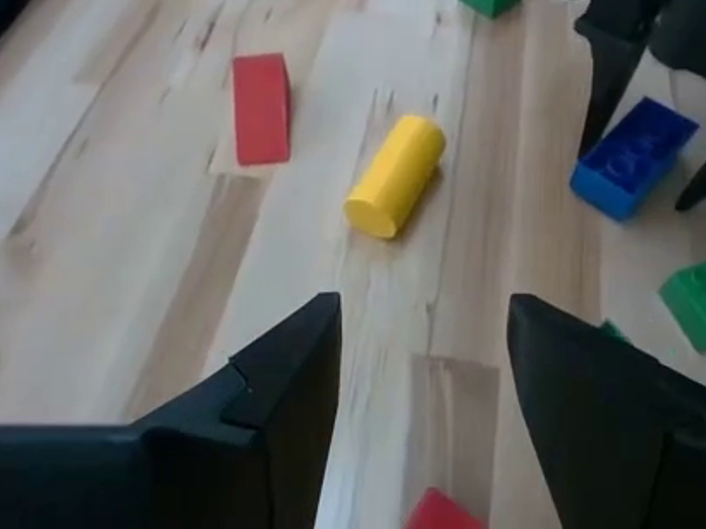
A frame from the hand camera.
how long is the yellow cylinder actually, not in the image
I need it in cm.
around 6.8 centimeters
how long the red block in real life
I need it in cm.
around 6.6 centimeters
Am I right that the yellow cylinder is wider than 2 centimeters? Write 1 for yes and 0 for no.
1
